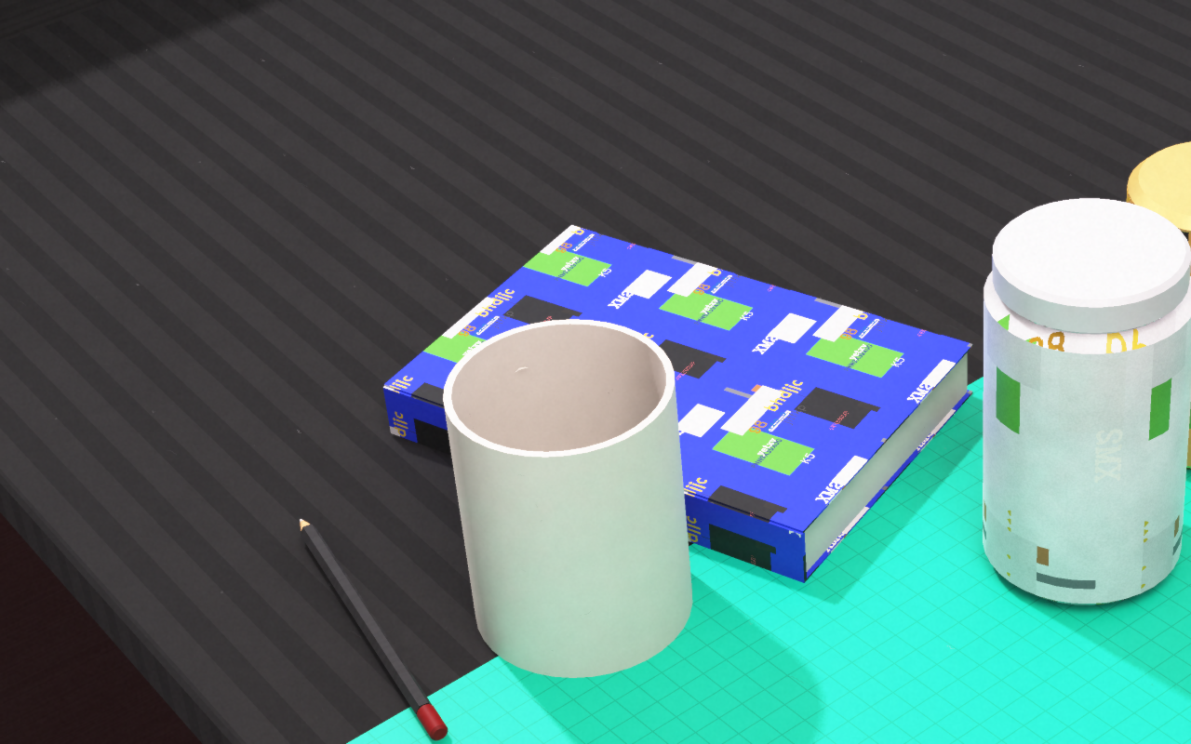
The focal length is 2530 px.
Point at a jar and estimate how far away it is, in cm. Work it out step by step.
Location: (1086, 400)
Edges: (1085, 604), (1088, 199)
Size in the image = sqrt((1088 - 1085)^2 + (604 - 199)^2) = 405 px
True size ≈ 15.5 cm
Depth = focal length * true size / size in the image = 2530 * 15.5 / 405 = 96.8 cm
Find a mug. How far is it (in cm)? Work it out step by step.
Location: (573, 516)
Edges: (553, 321), (582, 676)
Size in the image = sqrt((582 - 553)^2 + (676 - 321)^2) = 356 px
True size ≈ 13.6 cm
Depth = focal length * true size / size in the image = 2530 * 13.6 / 356 = 96.7 cm
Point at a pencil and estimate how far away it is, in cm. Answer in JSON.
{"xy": [374, 633], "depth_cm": 98.5}
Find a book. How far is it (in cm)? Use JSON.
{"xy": [748, 390], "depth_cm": 106.2}
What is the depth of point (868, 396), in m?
1.05
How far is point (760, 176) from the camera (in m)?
1.25
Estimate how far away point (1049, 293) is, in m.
0.90
